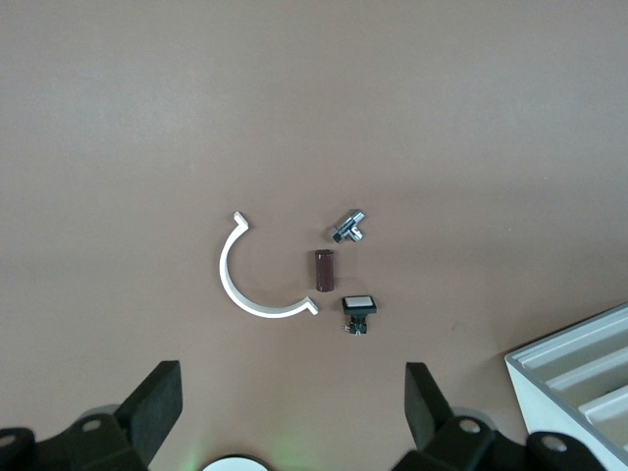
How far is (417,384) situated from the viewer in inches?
5.19

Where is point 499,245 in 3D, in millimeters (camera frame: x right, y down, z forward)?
(301, 10, 624)

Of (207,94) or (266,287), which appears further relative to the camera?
(266,287)

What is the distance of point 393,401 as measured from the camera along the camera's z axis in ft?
2.225

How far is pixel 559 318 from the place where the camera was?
26.28 inches

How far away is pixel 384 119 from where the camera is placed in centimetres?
55.8

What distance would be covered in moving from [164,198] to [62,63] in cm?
21.7

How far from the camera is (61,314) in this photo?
1.928 ft

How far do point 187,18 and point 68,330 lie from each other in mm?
499

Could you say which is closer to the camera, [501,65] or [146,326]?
[501,65]

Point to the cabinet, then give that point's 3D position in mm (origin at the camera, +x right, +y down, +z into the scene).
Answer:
[579,378], at (409, 216, 587)

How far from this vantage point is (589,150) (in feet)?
1.961

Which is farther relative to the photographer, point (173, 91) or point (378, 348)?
point (378, 348)

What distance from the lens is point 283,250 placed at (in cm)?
59.3

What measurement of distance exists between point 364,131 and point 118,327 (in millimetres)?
489

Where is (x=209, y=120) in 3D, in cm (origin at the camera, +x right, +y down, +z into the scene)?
(-15.3, -16.9, 53.8)

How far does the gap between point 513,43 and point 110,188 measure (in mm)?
623

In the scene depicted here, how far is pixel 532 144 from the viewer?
1.926 feet
